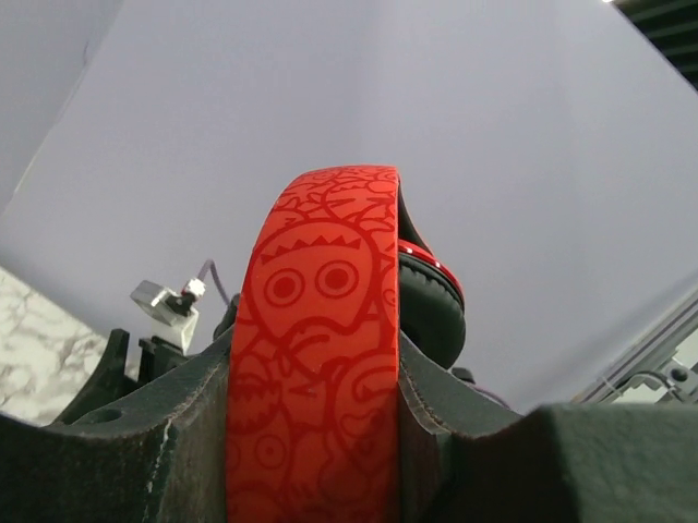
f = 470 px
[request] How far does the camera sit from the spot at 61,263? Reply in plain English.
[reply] The range from the camera to the spot at 61,263 is 33.4 inches.
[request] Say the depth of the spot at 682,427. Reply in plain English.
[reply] The spot at 682,427 appears at a camera distance of 1.3 inches.
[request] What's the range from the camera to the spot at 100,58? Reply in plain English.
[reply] The picture puts the spot at 100,58 at a depth of 28.9 inches.
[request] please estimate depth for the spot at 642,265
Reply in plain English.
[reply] The scene depth at the spot at 642,265 is 31.6 inches.
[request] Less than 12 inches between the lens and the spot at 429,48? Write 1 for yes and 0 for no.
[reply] 0
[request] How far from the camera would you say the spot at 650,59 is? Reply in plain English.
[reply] The distance between the lens and the spot at 650,59 is 27.2 inches.
